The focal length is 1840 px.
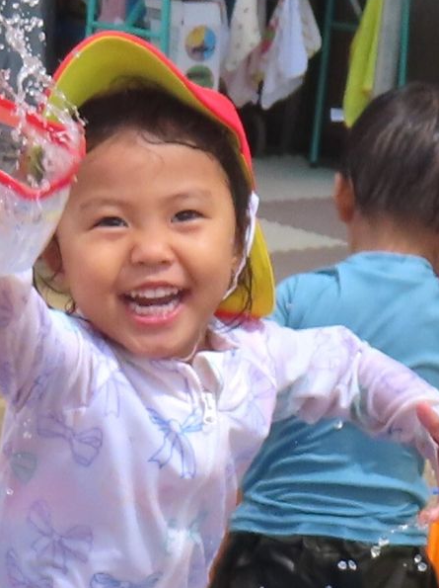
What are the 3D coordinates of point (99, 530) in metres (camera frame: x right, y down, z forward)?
(-0.12, 0.23, 1.79)

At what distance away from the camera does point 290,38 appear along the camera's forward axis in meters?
6.95

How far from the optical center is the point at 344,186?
2669 mm

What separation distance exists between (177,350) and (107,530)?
0.63 ft

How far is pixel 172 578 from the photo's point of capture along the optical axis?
6.01ft

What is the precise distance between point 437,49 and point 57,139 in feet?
19.9

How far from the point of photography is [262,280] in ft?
6.73

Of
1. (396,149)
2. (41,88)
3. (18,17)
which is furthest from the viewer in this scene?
(18,17)

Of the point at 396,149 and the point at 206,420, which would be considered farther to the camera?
the point at 396,149

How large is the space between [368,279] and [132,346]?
0.83 metres

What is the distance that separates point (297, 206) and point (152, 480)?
495 cm

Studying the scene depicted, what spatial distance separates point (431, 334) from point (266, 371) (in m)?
0.67

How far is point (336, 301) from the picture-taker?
8.35 ft

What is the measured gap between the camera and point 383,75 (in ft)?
16.7

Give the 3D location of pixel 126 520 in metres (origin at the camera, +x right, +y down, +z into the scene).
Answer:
(-0.09, 0.22, 1.79)

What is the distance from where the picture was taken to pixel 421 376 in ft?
8.51

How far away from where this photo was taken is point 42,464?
1.79m

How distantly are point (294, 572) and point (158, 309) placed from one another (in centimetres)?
93

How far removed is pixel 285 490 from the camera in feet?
8.60

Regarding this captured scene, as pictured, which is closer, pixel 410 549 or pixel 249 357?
pixel 249 357

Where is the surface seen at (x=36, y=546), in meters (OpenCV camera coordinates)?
(-0.18, 0.25, 1.80)

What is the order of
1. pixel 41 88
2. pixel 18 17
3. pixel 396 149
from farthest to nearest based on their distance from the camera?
pixel 18 17 > pixel 396 149 > pixel 41 88

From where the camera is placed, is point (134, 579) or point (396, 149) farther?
point (396, 149)
